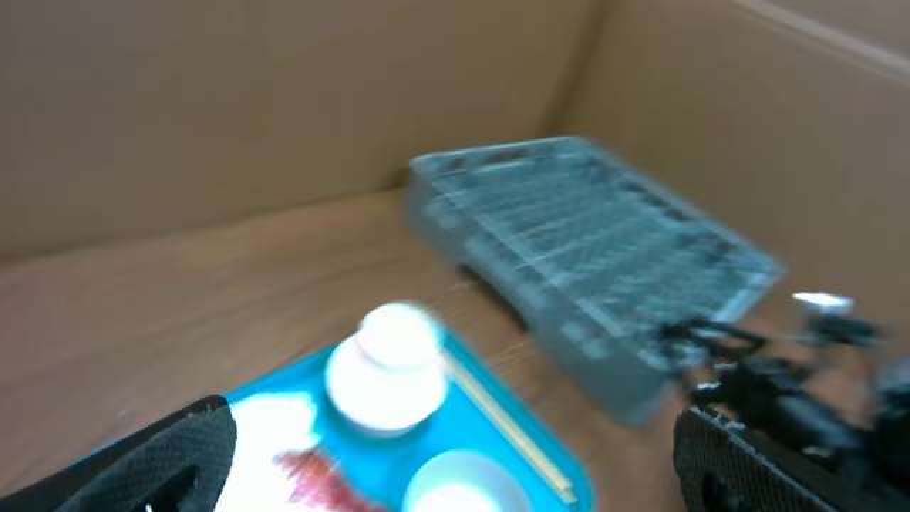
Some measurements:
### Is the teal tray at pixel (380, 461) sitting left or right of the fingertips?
left

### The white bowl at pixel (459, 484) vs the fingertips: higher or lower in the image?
lower

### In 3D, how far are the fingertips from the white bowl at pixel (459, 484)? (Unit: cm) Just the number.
39.0

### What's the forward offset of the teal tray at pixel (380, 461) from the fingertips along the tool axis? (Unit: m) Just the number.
0.248

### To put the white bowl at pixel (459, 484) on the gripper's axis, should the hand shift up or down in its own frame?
down

